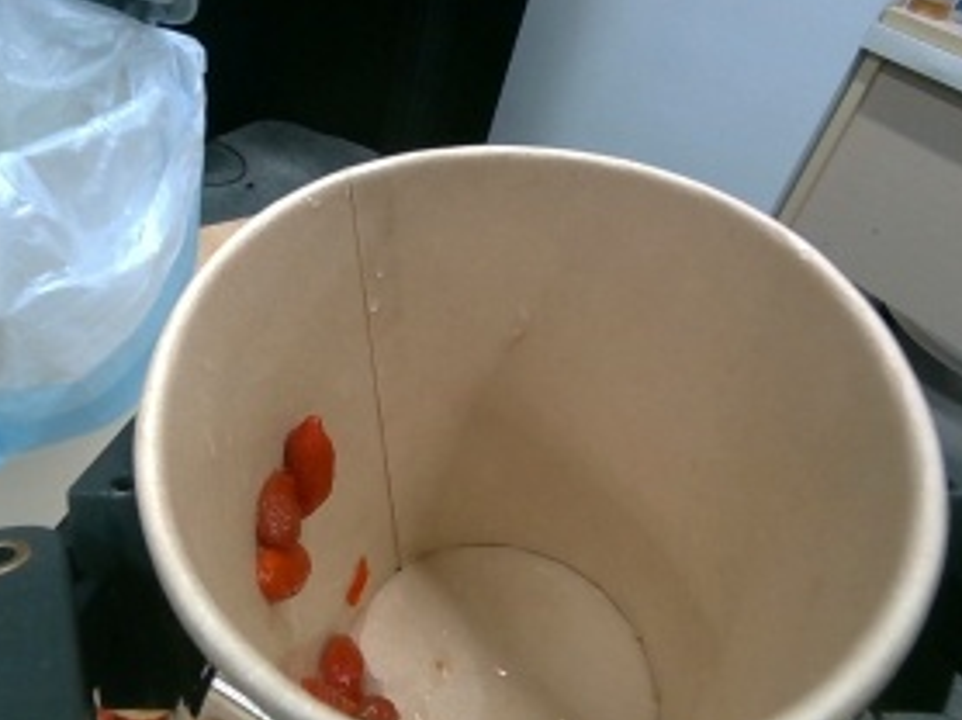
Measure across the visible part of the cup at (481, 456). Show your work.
True span ≈ 7.2 cm
Edges: (136, 456), (939, 456)
Span in pixels = 939 − 136 = 803 px
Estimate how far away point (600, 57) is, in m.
1.586
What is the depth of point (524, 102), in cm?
180.3
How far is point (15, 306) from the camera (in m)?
0.243
